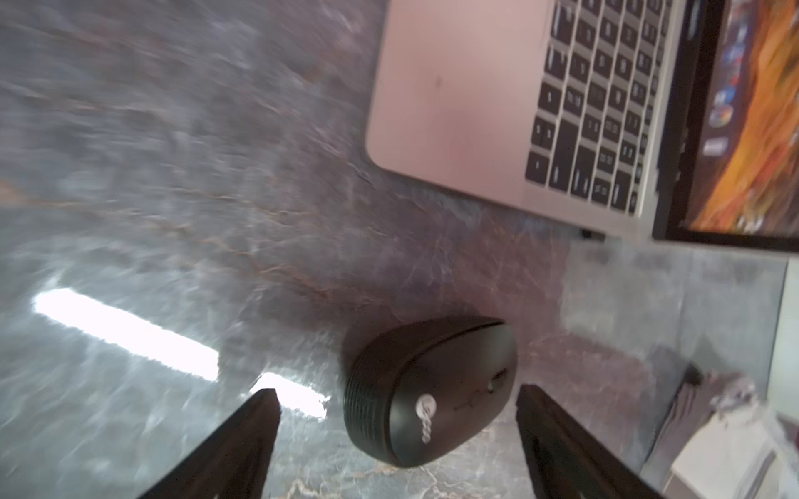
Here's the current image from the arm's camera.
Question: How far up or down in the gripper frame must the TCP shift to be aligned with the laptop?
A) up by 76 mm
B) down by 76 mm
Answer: A

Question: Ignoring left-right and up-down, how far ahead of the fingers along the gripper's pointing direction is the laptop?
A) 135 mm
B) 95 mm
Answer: A

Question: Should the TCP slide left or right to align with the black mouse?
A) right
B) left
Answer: A

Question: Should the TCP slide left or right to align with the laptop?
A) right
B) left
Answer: A

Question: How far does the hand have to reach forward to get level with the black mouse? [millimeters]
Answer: 18 mm

